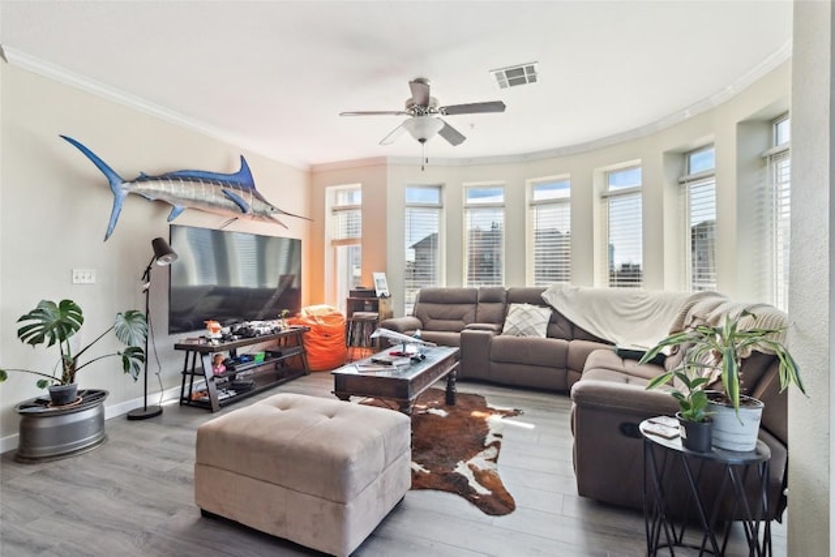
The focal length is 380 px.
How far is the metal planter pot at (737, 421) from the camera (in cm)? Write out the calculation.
Endpoints: (742, 396), (742, 452)
Actual size ≈ 20.0 cm
Apparent size = 452 − 396 = 56 px
Depth = focal length × actual size / apparent size = 380 × 20.0 / 56 = 135.7 cm
